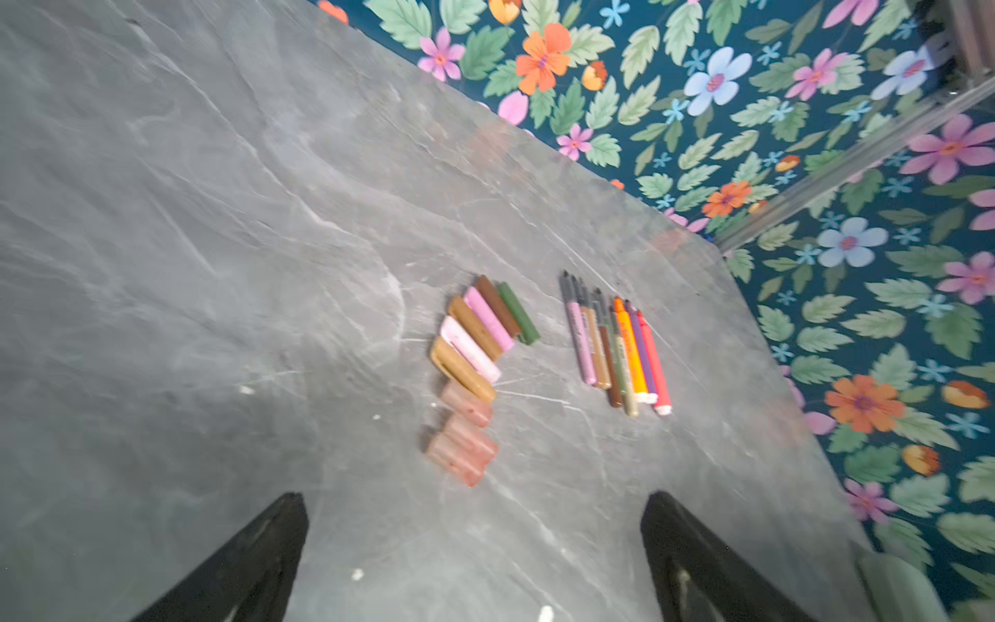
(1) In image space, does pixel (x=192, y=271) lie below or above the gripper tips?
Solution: above
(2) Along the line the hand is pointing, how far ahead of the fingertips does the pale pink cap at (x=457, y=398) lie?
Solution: approximately 126 mm
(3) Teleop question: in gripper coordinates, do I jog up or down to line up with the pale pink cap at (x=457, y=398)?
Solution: down
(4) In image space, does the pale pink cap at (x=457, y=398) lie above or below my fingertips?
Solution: above
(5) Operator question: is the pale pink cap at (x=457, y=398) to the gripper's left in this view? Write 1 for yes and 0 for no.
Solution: 1
